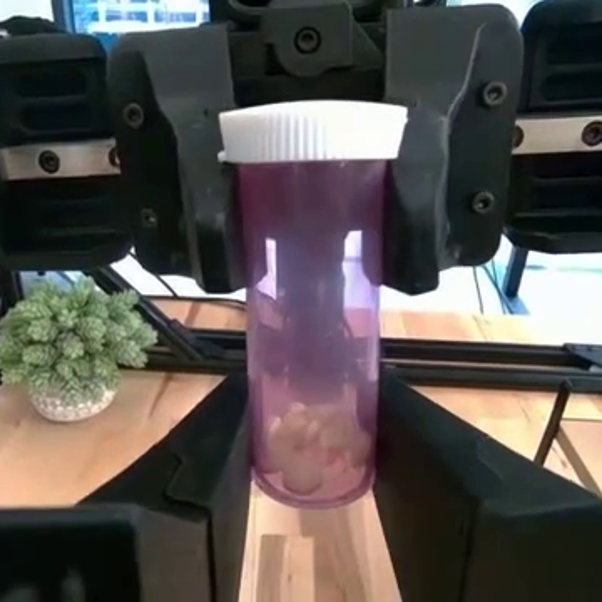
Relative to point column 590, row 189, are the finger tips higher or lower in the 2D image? Lower
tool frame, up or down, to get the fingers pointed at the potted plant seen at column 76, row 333 Down
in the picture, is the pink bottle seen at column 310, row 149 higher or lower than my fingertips Higher
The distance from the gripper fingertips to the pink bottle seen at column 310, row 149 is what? 2.0 inches
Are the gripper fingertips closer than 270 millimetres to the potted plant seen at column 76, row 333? No
